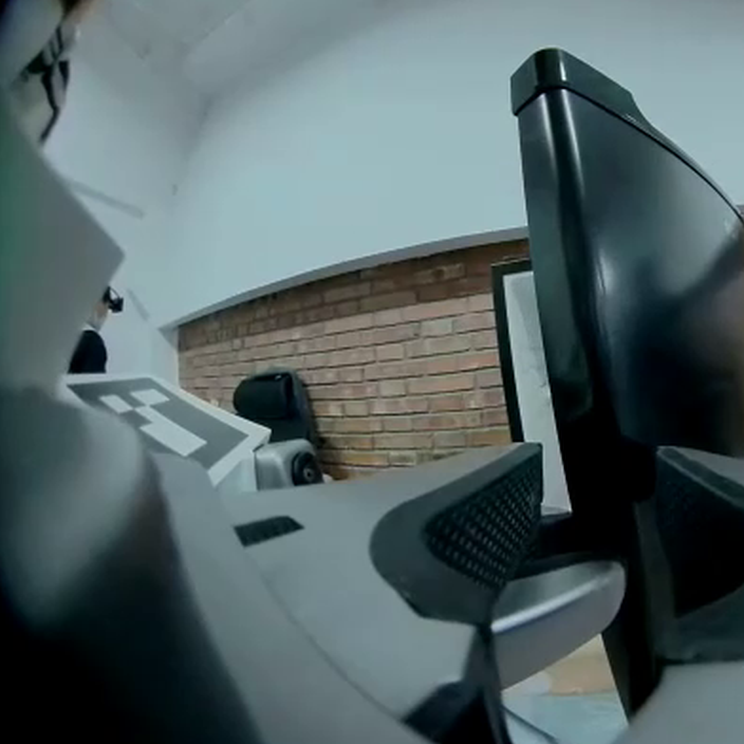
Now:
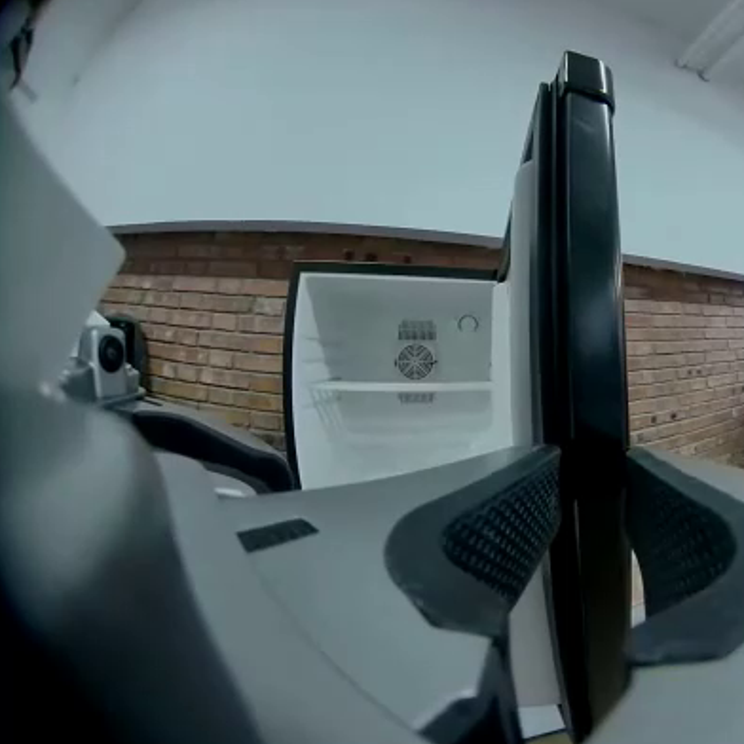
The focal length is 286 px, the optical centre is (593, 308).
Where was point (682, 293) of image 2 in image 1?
out of view
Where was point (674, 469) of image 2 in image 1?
on the gripper
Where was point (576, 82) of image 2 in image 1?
moved
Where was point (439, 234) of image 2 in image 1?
hidden
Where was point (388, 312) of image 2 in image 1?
hidden
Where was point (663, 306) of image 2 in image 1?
out of view
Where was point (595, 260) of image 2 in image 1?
moved
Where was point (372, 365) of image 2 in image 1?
hidden
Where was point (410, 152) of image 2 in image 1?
hidden
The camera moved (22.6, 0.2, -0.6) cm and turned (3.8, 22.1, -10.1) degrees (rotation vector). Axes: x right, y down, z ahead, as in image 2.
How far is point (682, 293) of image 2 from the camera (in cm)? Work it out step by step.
Match in image 1: out of view, so can't triangulate
Depth by eye: about 130.0 cm
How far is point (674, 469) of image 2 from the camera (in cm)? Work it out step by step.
Match in image 1: it moves with the camera, so can't triangulate
Depth by eye: about 8.6 cm
